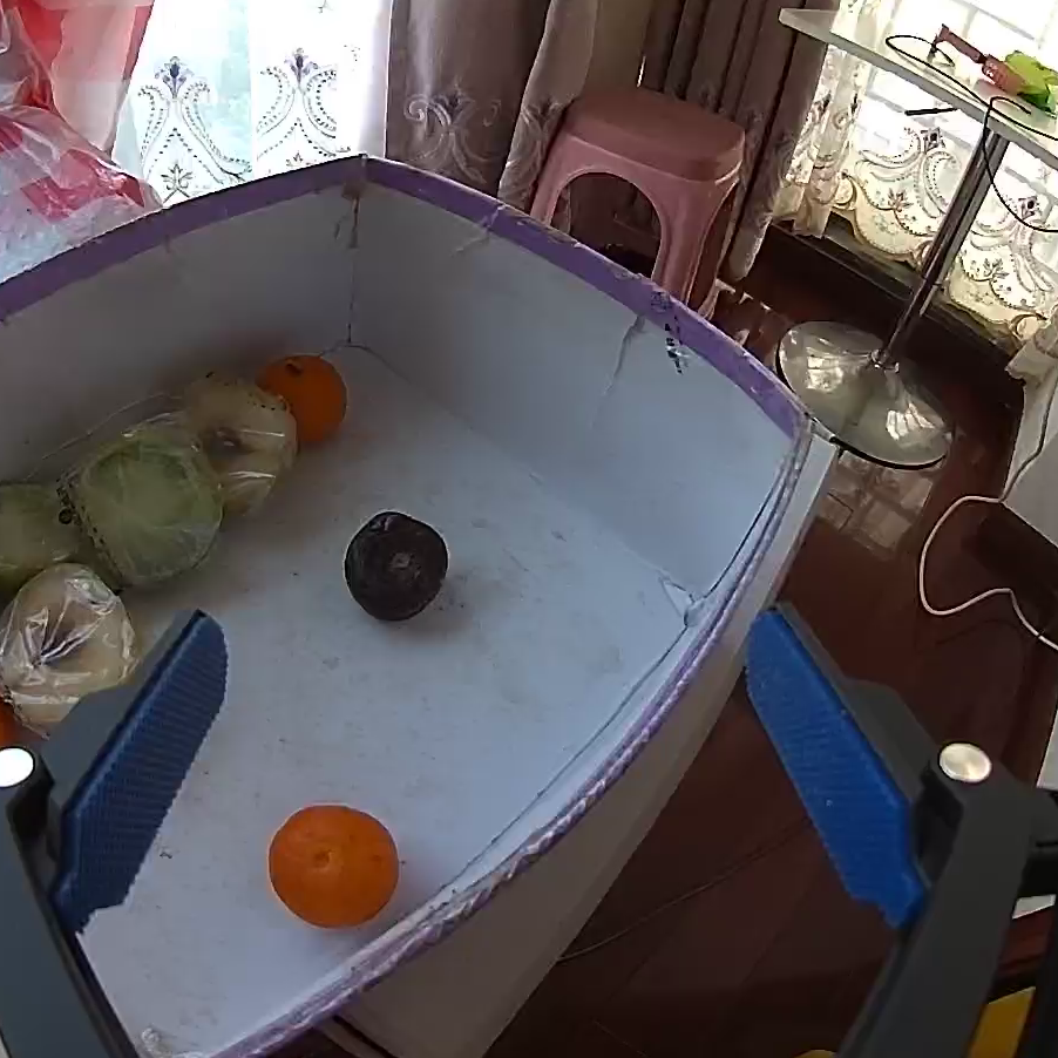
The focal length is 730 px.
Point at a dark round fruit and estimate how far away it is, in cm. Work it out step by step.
Position in the image: (397, 555)
Edge pixels: (370, 614), (417, 519)
Size in pixels = √((417 − 370)² + (614 − 519)²) = 106 px
True size ≈ 4.2 cm
Distance from the camera = focal length × true size / size in pixels = 730 × 4.2 / 106 = 28.9 cm
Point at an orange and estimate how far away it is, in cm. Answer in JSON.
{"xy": [331, 856], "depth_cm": 18.6}
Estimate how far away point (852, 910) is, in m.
0.702
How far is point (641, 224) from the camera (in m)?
1.540
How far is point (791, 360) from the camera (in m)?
1.434
